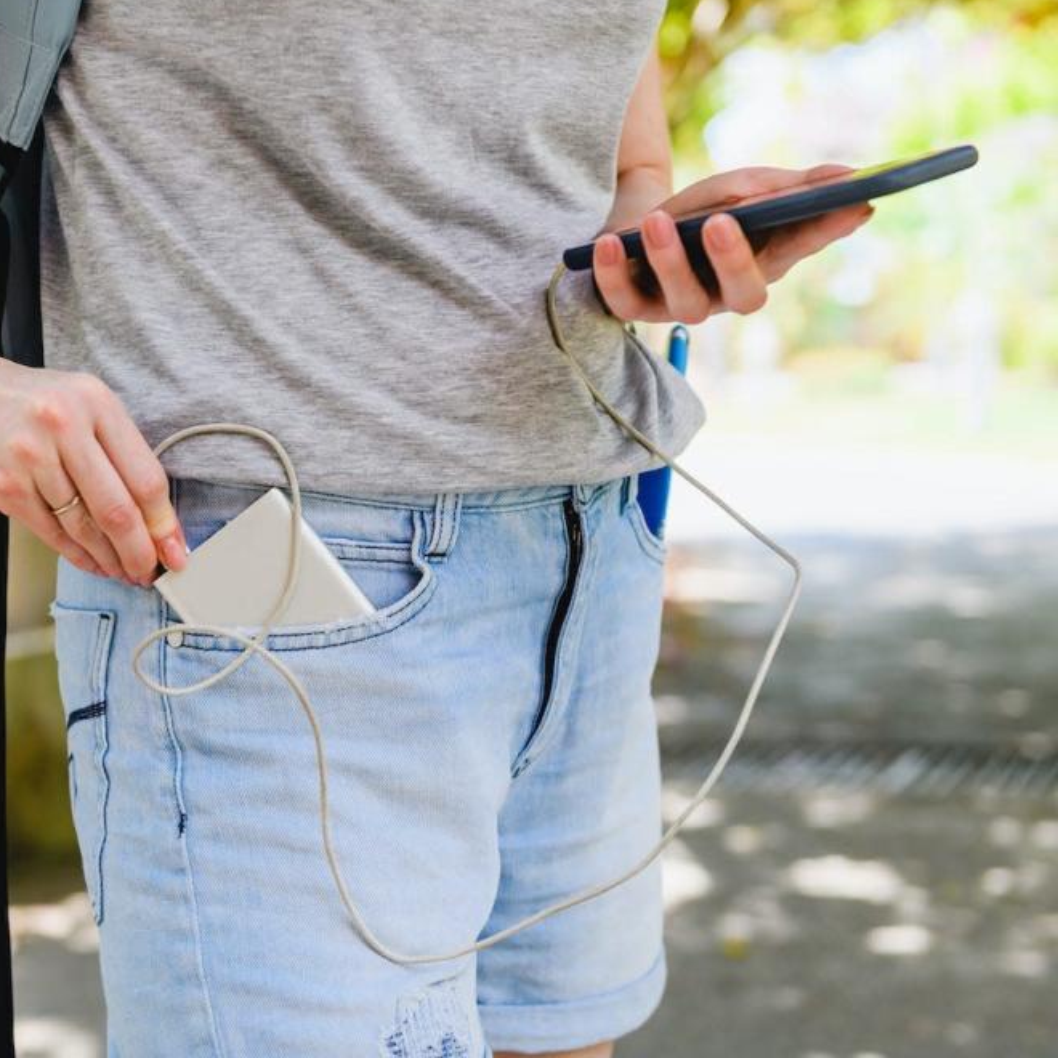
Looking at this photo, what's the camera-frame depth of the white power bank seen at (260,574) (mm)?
1056 mm
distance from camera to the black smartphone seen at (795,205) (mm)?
1039 mm
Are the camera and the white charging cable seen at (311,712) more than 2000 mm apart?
no
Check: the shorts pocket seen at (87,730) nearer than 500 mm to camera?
no
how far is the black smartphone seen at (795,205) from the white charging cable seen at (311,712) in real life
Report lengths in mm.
286 mm
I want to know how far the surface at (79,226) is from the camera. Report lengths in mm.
1088 mm
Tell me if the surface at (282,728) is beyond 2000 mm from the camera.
no
